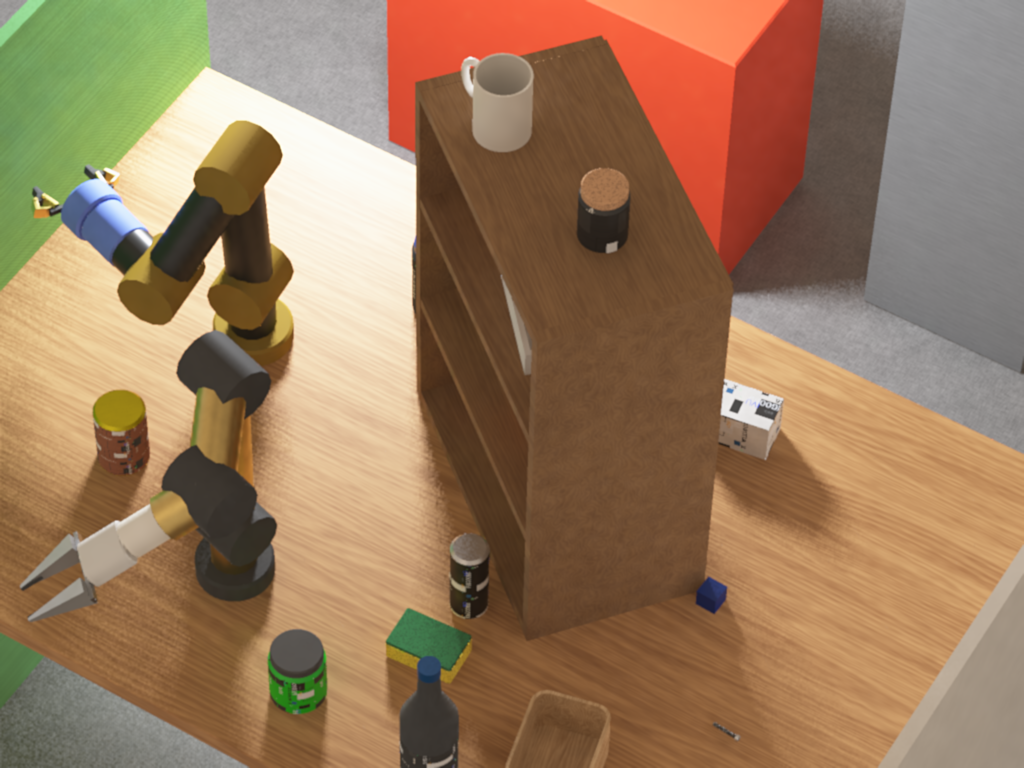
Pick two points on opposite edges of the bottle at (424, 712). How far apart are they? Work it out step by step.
Actual span ≈ 7.4 cm
Edge pixels: (400, 712), (458, 712)
Span in pixels = 458 - 400 = 58 px
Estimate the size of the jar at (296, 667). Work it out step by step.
Actual span ≈ 11.5 cm
Edge pixels: (295, 629), (299, 713)
Span in pixels = √((299 - 295)² + (713 - 629)²) = 84 px
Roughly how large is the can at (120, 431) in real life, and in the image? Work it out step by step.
Actual span ≈ 12.3 cm
Edge pixels: (116, 390), (126, 475)
Span in pixels = √((126 - 116)² + (475 - 390)²) = 86 px
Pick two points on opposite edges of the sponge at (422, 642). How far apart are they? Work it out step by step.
Actual span ≈ 10.6 cm
Edge pixels: (393, 629), (463, 661)
Span in pixels = √((463 - 393)² + (661 - 629)²) = 77 px
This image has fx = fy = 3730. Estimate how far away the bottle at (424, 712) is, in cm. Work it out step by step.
Depth = focal length · actual span / span in pixels = 3730 · 7.4 / 58 = 475.9 cm
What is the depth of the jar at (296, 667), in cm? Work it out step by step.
Depth = focal length · actual span / span in pixels = 3730 · 11.5 / 84 = 510.7 cm
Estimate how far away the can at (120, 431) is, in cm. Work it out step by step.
Depth = focal length · actual span / span in pixels = 3730 · 12.3 / 86 = 533.5 cm
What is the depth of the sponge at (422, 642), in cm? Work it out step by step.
Depth = focal length · actual span / span in pixels = 3730 · 10.6 / 77 = 513.5 cm
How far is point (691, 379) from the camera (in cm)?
472.6
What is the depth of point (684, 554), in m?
5.031
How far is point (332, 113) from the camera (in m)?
6.897
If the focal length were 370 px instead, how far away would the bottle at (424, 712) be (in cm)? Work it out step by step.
Depth = focal length · actual span / span in pixels = 370 · 7.4 / 58 = 47.2 cm
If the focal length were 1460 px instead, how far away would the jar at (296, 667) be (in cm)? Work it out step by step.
Depth = focal length · actual span / span in pixels = 1460 · 11.5 / 84 = 199.9 cm
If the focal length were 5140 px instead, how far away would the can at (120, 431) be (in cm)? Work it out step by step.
Depth = focal length · actual span / span in pixels = 5140 · 12.3 / 86 = 735.1 cm
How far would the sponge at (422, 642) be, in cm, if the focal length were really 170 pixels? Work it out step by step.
Depth = focal length · actual span / span in pixels = 170 · 10.6 / 77 = 23.4 cm
